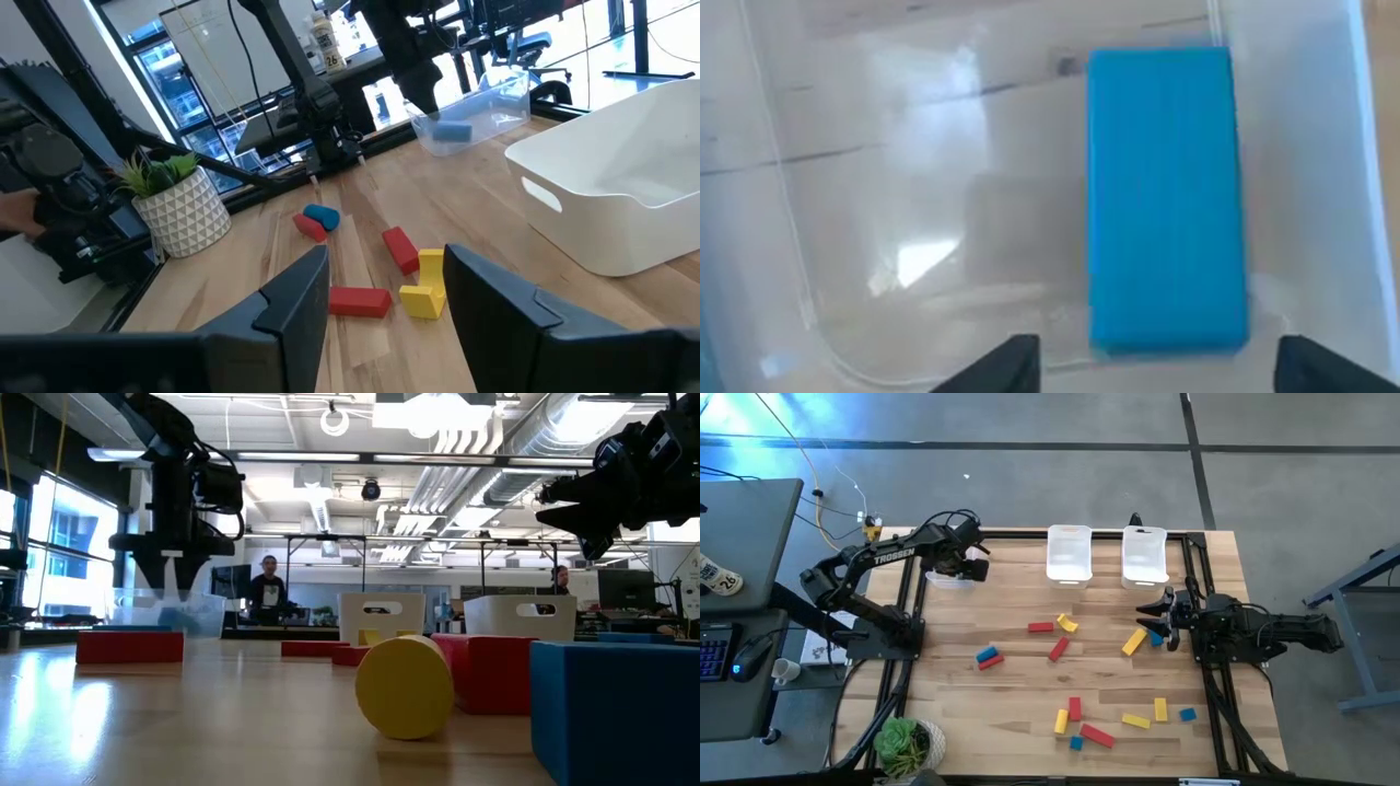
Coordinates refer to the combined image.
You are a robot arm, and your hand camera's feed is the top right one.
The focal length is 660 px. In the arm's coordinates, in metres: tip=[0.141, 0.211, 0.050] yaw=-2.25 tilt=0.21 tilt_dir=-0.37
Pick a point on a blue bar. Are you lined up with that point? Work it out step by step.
Blue bar: at (1164, 199)
Going straight down, the gripper lands at: (1167, 330)
Gap right in the image ~ -0.001 m
Gap up in the image ~ 0.026 m
Image right, in the arm's axes = (cos(yaw), sin(yaw)) = (cos(-2.25), sin(-2.25)) = (-0.628, -0.778)
Image up, in the arm's axes = (-sin(yaw), cos(yaw)) = (0.778, -0.628)
Move = gap right * image right + gap up * image up = -0.001 * (-0.628, -0.778) + 0.026 * (0.778, -0.628) = (0.021, -0.016) m
Target = tip + move = (0.141, 0.211) + (0.021, -0.016) = (0.162, 0.195) m
Length of the move = sqrt(0.021**2 + (-0.016)**2) = 0.026 m
Lined up (within 0.02 m)? 0.026 >= 0.02, so no
